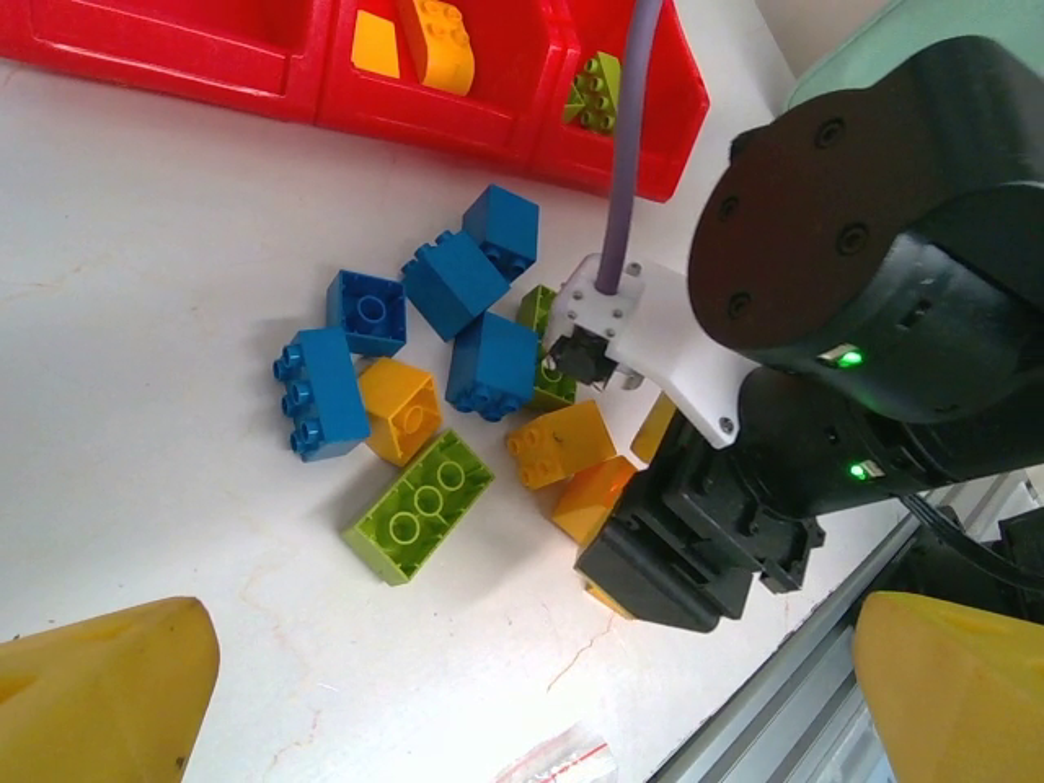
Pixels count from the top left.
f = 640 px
Does the green brick located at column 411, row 521 measure wider than 4.9 cm?
no
With the blue brick located at column 314, row 367 as the fixed target, is the green brick located at column 411, row 521 moved down or up in the image?
up
Is it left or right that the blue brick located at column 314, row 367 needs to move in order to be horizontally centred in the image?
right
